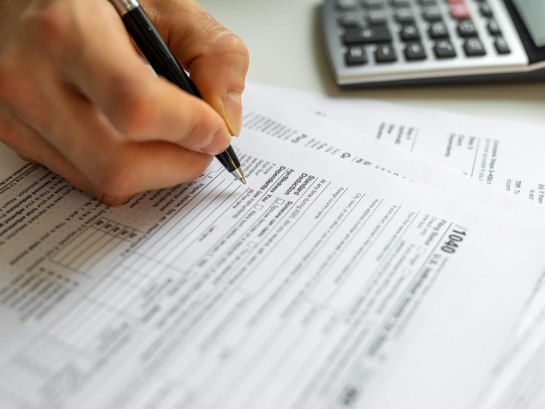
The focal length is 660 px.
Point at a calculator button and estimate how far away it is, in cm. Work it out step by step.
Location: (367, 35)
Opposite edges: (343, 36), (389, 34)
Span in the image = sqrt((389 - 343)**2 + (36 - 34)**2) = 46 px
Real span ~ 2.6 cm
Depth = focal length * real span / span in the image = 660 * 2.6 / 46 = 37.3 cm
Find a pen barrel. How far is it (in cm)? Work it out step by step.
Location: (167, 65)
Opposite edges: (130, 10), (237, 168)
Span in the image = sqrt((237 - 130)**2 + (168 - 10)**2) = 191 px
Real span ~ 7.6 cm
Depth = focal length * real span / span in the image = 660 * 7.6 / 191 = 26.3 cm
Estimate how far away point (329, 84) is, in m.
0.368
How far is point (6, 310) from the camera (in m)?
0.234
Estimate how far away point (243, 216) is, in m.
0.268
